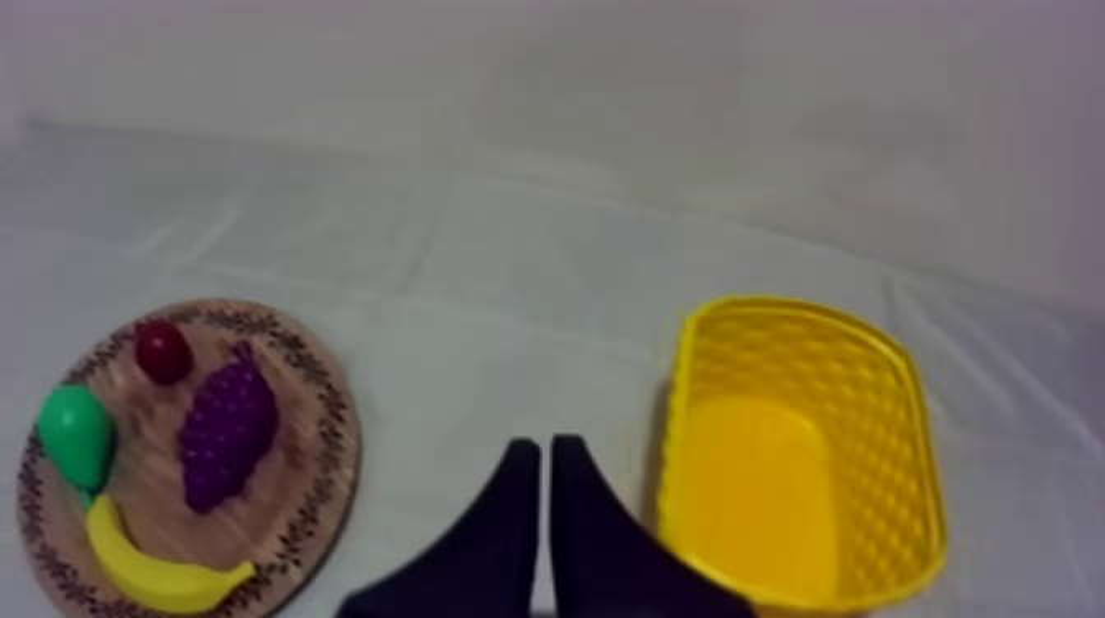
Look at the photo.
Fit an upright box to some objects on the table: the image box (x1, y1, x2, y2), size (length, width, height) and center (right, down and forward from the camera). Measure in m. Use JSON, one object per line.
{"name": "yellow plastic basket", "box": [658, 297, 947, 613], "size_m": [0.211, 0.187, 0.105], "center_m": [0.155, 0.106, 0.397]}

